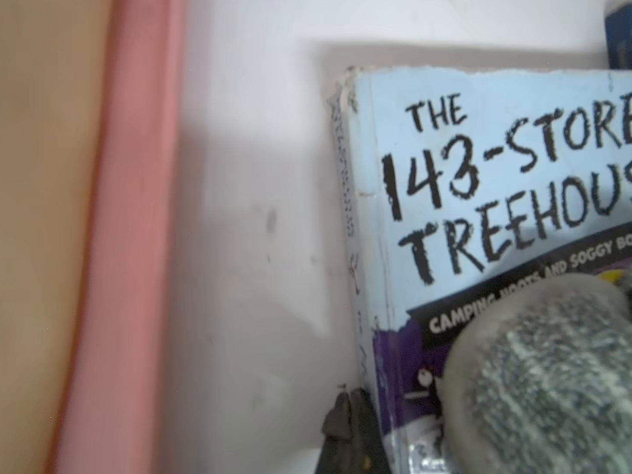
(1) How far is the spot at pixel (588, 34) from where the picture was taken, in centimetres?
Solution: It's roughly 11.6 cm from the lens.
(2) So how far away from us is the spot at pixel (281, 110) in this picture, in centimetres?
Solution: Estimated at 9.8 cm.
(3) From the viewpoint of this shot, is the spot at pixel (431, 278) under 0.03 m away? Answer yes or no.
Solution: No
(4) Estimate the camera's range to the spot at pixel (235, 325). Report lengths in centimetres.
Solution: About 9.6 cm.
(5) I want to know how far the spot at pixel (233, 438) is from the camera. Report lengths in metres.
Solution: Its depth is about 0.095 m.
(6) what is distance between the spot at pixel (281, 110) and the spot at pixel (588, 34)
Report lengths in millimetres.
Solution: I'd say 139 mm.
